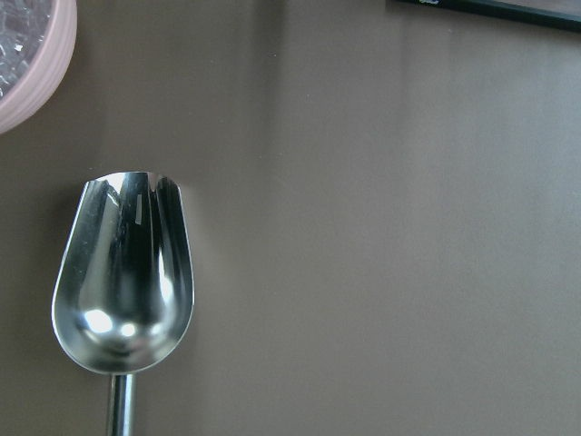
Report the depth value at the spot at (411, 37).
The depth of the spot at (411, 37) is 36.0 centimeters.

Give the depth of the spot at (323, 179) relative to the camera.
The distance from the camera to the spot at (323, 179) is 35.4 centimeters.

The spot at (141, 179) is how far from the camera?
From where the picture was taken, the spot at (141, 179) is about 32.8 centimeters away.

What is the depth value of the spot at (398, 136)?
From where the picture was taken, the spot at (398, 136) is about 35.9 centimeters away.

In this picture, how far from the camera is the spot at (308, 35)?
Looking through the camera, the spot at (308, 35) is about 35.2 centimeters away.

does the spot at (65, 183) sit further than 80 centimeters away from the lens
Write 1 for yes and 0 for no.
0

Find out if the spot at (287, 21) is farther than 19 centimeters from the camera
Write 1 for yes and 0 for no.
1

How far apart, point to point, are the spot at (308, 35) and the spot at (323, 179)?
The estimated distance from the spot at (323, 179) to the spot at (308, 35) is 12.1 centimeters.

